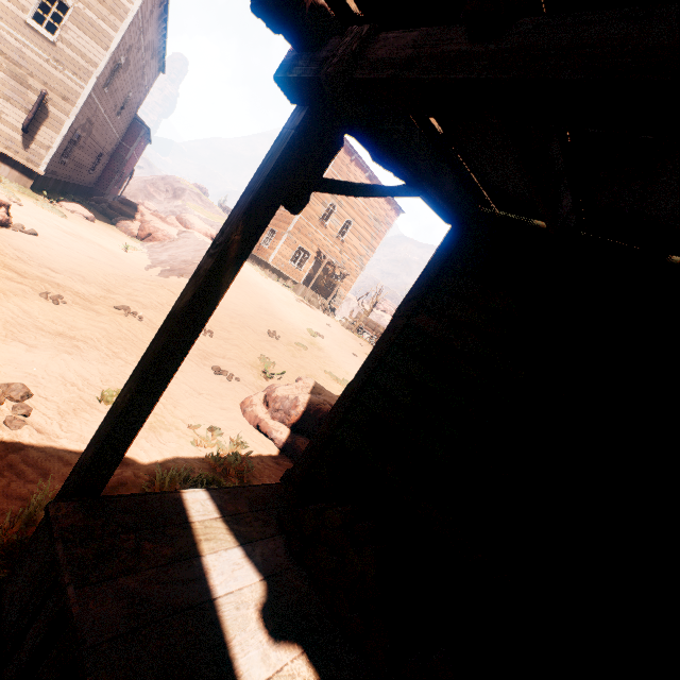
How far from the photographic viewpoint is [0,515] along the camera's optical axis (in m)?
2.49

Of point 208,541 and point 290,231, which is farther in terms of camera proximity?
point 290,231

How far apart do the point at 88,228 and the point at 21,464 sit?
15505mm

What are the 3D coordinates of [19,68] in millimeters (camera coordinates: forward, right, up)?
(13281, -12513, 10604)

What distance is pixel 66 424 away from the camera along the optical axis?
12.1ft

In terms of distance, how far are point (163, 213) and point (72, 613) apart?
5861cm

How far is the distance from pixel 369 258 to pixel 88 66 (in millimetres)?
20731

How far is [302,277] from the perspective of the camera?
26656mm

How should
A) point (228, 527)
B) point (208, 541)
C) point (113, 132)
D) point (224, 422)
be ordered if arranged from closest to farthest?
point (208, 541), point (228, 527), point (224, 422), point (113, 132)

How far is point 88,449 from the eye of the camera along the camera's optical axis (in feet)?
6.37

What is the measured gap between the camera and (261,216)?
1.88 metres

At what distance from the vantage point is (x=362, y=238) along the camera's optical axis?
93.3 feet

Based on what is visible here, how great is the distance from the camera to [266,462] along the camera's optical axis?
5.62 m

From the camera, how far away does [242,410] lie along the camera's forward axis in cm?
688

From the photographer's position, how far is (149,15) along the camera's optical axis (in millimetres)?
16047

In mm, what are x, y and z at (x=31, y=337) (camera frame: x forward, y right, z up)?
(4824, -4379, 38)

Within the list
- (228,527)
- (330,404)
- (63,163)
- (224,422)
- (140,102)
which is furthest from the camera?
(140,102)

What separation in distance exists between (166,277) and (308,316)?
8350 millimetres

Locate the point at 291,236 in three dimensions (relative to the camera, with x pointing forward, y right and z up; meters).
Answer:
(24.73, -3.52, 7.54)

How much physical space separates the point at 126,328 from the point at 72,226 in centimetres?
931

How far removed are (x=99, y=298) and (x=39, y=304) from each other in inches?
84.3

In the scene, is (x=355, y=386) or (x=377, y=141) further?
(x=355, y=386)

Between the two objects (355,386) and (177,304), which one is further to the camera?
(355,386)
